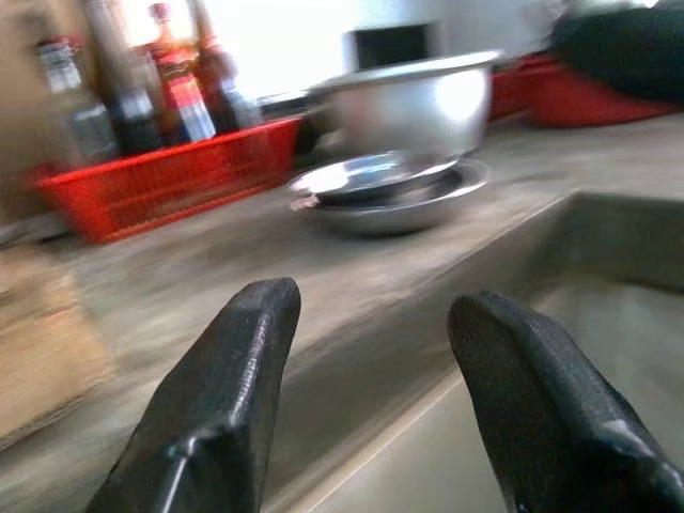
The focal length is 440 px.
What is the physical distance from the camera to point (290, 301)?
0.300 feet

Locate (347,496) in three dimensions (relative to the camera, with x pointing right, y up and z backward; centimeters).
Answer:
(0.3, -15.9, -28.3)

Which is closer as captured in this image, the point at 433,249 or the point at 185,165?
the point at 433,249

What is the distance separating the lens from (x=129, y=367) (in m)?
0.240

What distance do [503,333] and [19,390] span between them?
0.248 metres

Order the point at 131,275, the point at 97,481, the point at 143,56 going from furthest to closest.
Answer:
the point at 143,56 > the point at 131,275 > the point at 97,481

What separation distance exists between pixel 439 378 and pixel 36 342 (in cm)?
27.1

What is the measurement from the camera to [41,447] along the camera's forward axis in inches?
7.42

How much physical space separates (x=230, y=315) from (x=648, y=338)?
0.463 meters

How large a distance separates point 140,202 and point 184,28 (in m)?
0.242

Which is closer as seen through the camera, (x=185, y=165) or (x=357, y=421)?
(x=357, y=421)

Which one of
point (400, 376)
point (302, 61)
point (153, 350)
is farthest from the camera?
point (302, 61)

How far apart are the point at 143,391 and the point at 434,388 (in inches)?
7.86

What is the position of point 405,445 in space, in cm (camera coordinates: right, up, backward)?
(4.5, -13.8, -31.3)

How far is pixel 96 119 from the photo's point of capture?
0.471 m

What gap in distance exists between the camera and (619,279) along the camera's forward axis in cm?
38.5

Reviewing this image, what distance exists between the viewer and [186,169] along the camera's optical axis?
0.511 m

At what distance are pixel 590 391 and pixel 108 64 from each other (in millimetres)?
579

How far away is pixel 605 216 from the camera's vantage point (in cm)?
37.1

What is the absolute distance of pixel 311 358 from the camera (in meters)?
0.235

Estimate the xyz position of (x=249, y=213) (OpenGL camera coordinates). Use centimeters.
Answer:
(-11.0, 4.8, -50.7)

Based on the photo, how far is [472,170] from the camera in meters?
0.381
